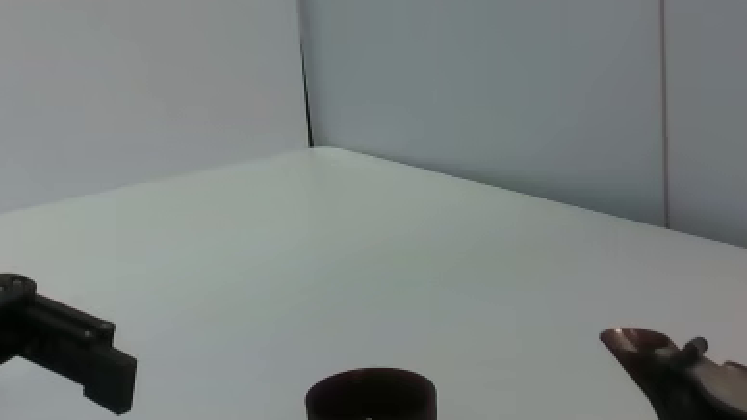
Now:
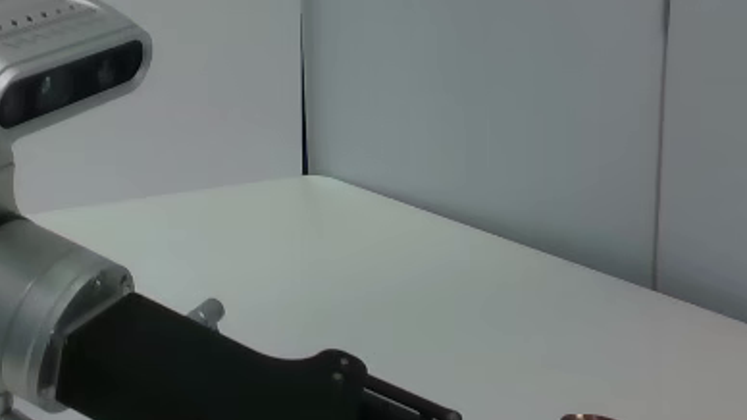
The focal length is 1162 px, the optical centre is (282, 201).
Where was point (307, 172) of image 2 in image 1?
[312, 145]
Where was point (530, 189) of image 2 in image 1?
[533, 140]
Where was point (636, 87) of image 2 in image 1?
[632, 29]
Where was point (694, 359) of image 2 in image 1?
[711, 289]
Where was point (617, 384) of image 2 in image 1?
[638, 318]
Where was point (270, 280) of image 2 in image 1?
[284, 249]
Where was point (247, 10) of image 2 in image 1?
out of view
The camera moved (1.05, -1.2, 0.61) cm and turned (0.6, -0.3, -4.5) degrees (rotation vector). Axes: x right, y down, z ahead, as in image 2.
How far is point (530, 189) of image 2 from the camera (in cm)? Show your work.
Match in image 1: (533, 140)
Lens distortion: small
Corrected for the turn = (533, 140) rotated by (-0.6, 0.3, 4.5) degrees = (543, 172)
Parallax in y = 172 - 189 = -17 px
Pixels from centre = 172 - 201 = -29 px
Depth = (focal length * move down - pixels from centre * move ahead) / parallax = (1162 * (-1.2) - (-29) * 0.61) / (-17) = (-1394.4 - (-17.69)) / (-17) = -1376.71 / (-17) = 81.0 cm
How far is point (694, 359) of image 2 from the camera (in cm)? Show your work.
Match in image 1: (711, 289)
Lens distortion: small
Corrected for the turn = (711, 289) rotated by (-0.6, 0.3, 4.5) degrees = (710, 335)
Parallax in y = 335 - 359 = -24 px
Pixels from centre = 335 - 201 = 134 px
Depth = (focal length * move down - pixels from centre * move ahead) / parallax = (1162 * (-1.2) - 134 * 0.61) / (-24) = (-1394.4 - 81.74) / (-24) = -1476.14 / (-24) = 61.5 cm
